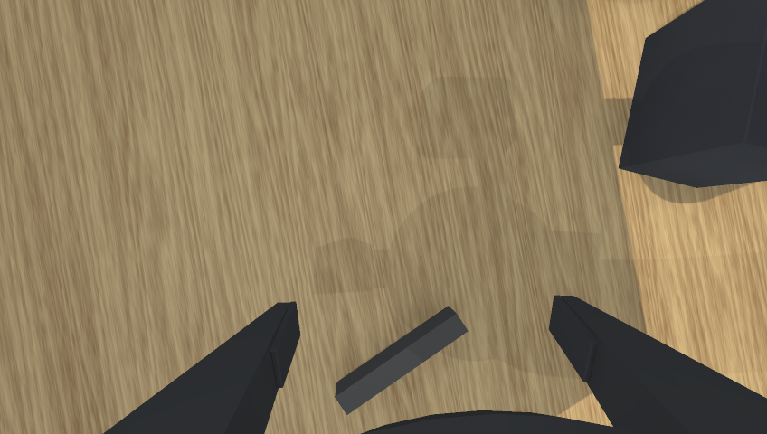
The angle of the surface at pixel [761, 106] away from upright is 90°.
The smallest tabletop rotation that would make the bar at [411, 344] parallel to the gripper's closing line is 32°.
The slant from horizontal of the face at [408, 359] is 0°.
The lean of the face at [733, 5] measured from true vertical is 0°.
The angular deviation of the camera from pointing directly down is 4°.
